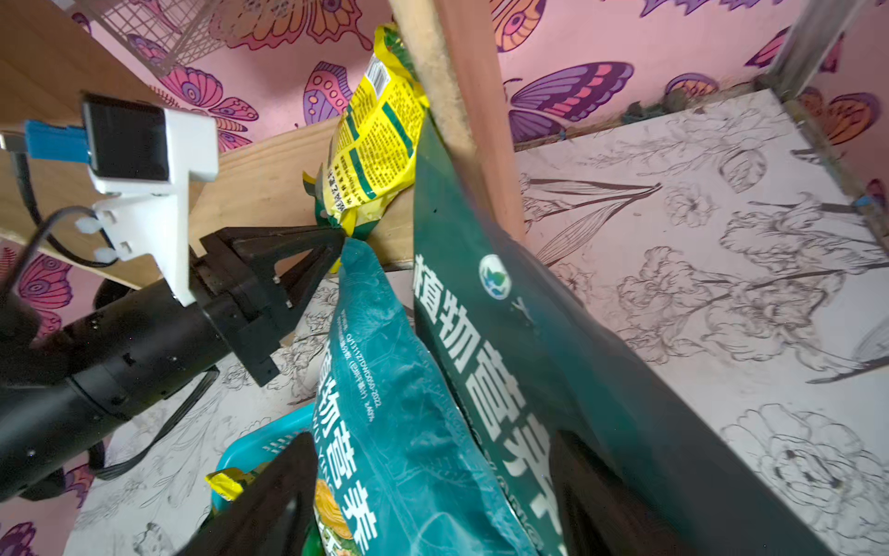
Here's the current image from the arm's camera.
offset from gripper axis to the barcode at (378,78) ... 0.041 meters left and 0.103 meters up
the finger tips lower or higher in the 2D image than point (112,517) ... higher
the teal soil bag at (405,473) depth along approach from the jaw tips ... 0.036 meters
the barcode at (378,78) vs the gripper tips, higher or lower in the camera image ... higher
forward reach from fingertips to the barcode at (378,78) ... 0.175 meters
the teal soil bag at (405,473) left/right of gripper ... left
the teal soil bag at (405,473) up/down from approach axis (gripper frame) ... 0.067 meters down
